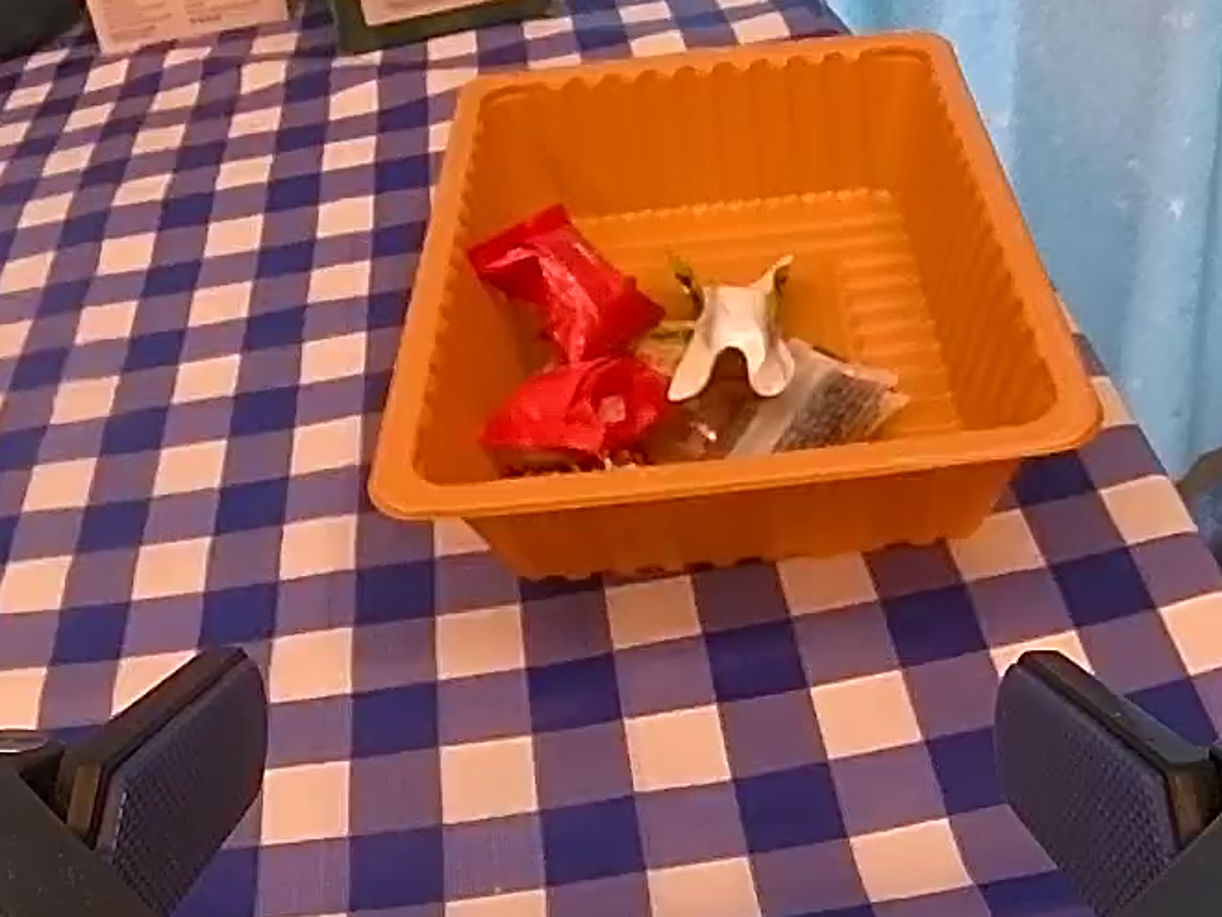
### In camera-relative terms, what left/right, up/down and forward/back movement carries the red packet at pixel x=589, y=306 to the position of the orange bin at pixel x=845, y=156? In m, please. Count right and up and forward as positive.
(0.112, 0.070, 0.101)

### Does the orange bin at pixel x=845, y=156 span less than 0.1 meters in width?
no

